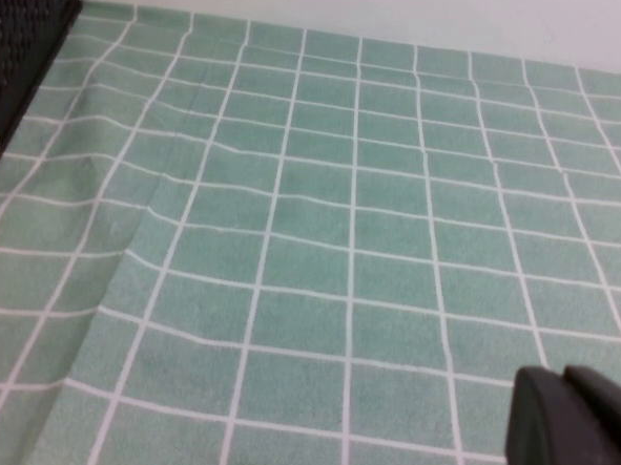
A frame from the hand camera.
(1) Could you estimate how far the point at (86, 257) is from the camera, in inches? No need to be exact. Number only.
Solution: 12
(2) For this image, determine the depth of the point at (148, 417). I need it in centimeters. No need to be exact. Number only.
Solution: 26
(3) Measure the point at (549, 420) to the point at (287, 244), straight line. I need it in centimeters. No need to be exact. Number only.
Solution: 26
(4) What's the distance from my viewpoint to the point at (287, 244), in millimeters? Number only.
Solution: 347
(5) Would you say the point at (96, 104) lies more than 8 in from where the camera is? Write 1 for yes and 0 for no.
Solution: 1
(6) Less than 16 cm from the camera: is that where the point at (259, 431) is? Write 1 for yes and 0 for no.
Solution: 0
